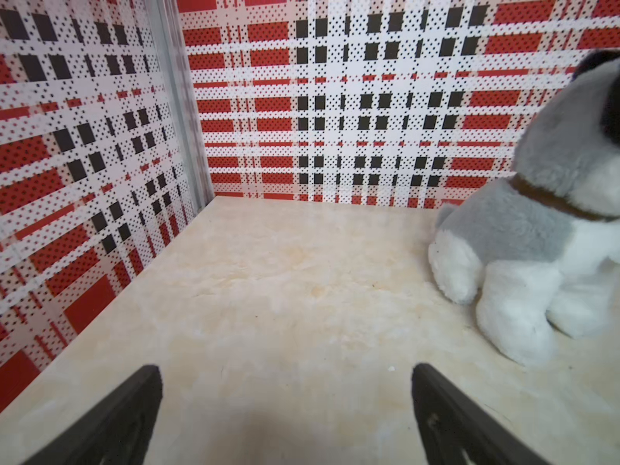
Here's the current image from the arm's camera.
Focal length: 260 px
how much further does the gripper need to advance to be level with the plush husky at [535, 241]
Report lengths in inches. A rough figure will do.

5

How far laterally do the gripper fingers have to travel to be aligned with the plush husky at [535, 241] (inches)? A rough figure will do.

right by 8

